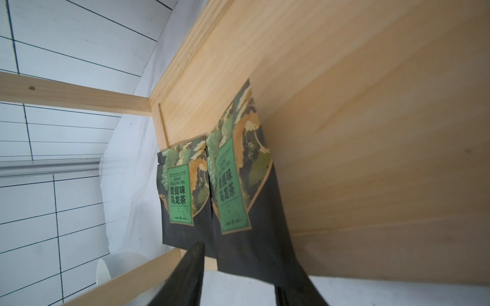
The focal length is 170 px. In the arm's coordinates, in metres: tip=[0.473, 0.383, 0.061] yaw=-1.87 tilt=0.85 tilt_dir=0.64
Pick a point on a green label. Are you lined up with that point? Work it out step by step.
Green label: pixel (177, 173)
Spot straight below the gripper: (260, 237)
Error right in the image ≈ -0.087 m
Error up in the image ≈ 0.032 m
Image right, in the arm's axes = (cos(yaw), sin(yaw)) = (cos(-1.87), sin(-1.87)) = (-0.295, -0.956)
Image up, in the arm's axes = (-sin(yaw), cos(yaw)) = (0.956, -0.295)
Move = error right × image right + error up × image up = -0.087 × (-0.295, -0.956) + 0.032 × (0.956, -0.295) = (0.056, 0.074) m
Target = tip + move = (0.473, 0.383) + (0.056, 0.074) = (0.529, 0.457) m
Distance to move = √(0.056² + 0.074²) = 0.093 m
Lined up (within 0.02 m)? 0.093 ≥ 0.02, so no
